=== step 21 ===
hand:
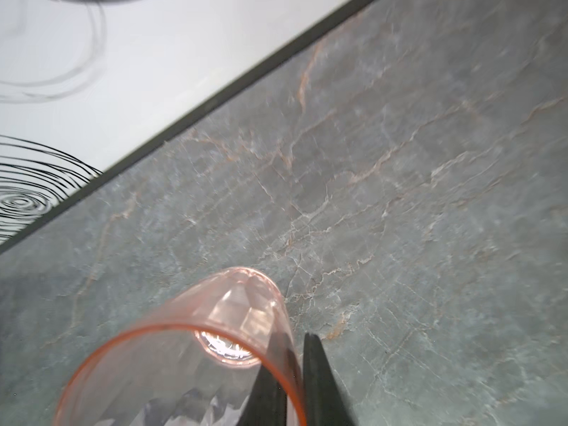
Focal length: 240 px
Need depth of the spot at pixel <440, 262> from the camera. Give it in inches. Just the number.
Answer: 7.5
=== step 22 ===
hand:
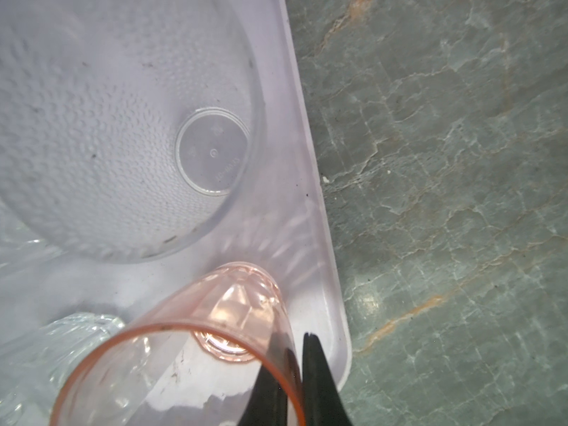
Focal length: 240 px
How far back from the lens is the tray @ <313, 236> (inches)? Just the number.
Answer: 5.5
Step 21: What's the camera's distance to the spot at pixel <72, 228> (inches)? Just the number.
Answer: 14.9
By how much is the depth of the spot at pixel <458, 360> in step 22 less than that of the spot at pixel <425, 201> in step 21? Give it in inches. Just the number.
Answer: 2.2
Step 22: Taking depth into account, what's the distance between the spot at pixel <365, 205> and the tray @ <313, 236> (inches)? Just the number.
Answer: 1.4
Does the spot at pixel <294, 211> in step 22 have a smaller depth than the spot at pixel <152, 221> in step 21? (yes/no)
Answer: yes
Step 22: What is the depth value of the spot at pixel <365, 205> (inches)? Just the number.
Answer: 5.5
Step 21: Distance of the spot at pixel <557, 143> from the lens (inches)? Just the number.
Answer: 6.8
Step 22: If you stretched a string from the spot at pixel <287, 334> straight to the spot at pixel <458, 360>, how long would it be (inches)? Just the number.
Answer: 4.5
